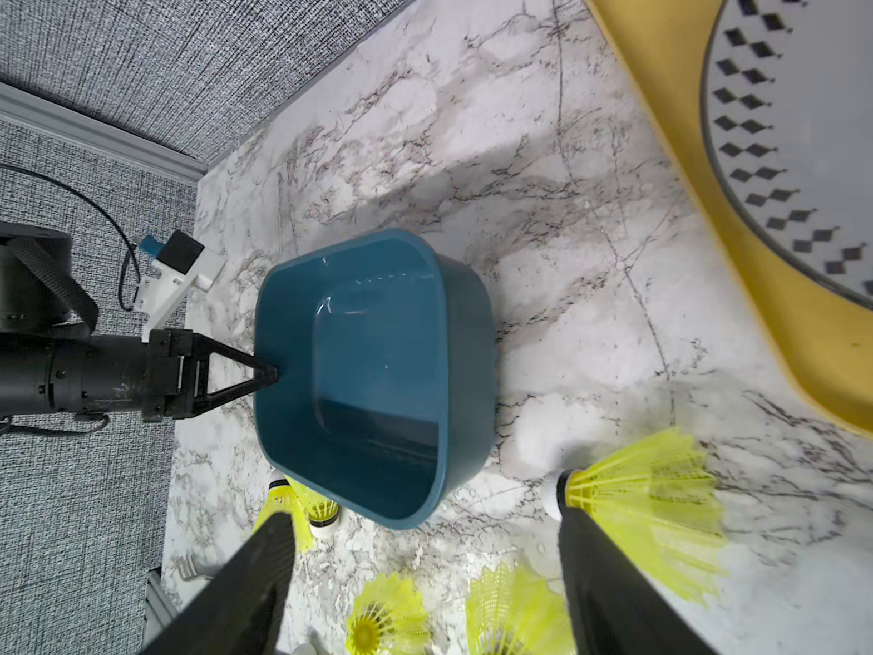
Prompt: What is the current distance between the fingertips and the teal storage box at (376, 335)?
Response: 24.9 centimeters.

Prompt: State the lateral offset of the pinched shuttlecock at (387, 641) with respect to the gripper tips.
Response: 2.8 centimeters left.

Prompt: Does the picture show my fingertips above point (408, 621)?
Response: Yes.

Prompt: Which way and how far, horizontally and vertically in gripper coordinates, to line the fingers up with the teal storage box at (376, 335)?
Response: 4.5 centimeters left and 7.1 centimeters down.

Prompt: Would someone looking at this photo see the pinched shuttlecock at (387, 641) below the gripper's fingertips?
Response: Yes.

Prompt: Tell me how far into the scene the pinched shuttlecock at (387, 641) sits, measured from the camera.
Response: 27.6 centimeters.

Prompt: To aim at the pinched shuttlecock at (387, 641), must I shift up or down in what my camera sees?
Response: Down.

